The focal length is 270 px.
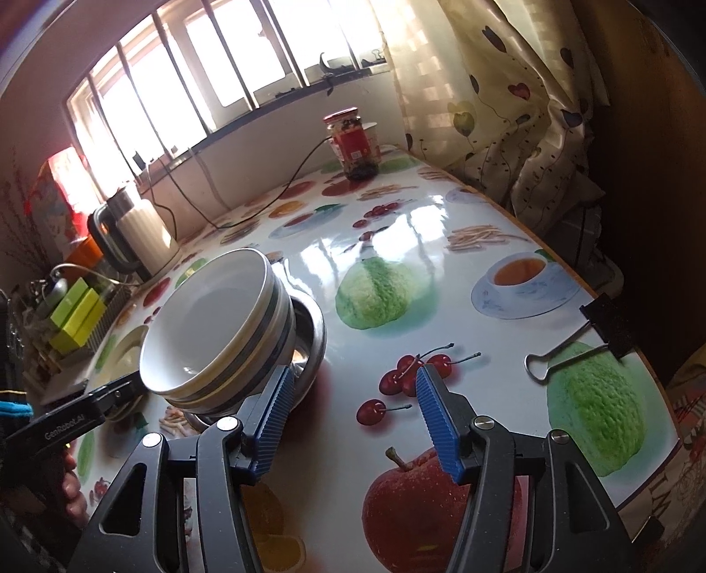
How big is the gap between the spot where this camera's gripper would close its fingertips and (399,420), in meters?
0.05

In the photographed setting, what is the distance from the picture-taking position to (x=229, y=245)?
1.501ft

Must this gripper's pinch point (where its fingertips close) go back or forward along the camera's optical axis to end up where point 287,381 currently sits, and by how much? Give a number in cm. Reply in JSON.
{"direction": "back", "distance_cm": 2.4}

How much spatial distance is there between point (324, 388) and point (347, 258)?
15.0cm

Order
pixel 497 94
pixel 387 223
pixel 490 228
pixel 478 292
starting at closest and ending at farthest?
pixel 478 292, pixel 490 228, pixel 387 223, pixel 497 94

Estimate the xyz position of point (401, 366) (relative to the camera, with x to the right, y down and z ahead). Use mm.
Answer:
(33, 45, 174)

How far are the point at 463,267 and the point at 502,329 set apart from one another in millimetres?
74

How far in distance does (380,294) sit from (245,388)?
0.14 meters

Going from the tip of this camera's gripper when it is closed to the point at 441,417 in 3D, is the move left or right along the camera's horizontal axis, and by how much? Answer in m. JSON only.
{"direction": "right", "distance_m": 0.028}

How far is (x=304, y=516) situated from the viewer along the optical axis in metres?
0.12

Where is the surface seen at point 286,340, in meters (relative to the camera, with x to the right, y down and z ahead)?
(-0.036, 0.022, 0.143)

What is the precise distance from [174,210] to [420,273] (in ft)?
2.46

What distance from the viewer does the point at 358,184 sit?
1.484 ft

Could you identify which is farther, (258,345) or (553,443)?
(258,345)

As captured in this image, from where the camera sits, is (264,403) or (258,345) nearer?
(264,403)

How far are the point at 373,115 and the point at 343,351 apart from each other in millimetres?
625

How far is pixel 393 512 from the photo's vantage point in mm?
108

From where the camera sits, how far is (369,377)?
176 millimetres

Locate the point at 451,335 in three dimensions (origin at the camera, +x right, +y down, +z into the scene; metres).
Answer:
(0.068, 0.025, 0.177)

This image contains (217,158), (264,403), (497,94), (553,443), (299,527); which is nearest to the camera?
(553,443)

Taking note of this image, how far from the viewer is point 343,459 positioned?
140 mm

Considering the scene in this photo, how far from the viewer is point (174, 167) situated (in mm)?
569

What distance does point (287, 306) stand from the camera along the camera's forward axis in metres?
0.15

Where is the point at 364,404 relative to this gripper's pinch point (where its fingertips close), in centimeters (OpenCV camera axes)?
(0.6, 3.1, 3.4)

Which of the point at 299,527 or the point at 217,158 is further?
the point at 217,158

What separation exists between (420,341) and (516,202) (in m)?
0.42

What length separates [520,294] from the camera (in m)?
0.18
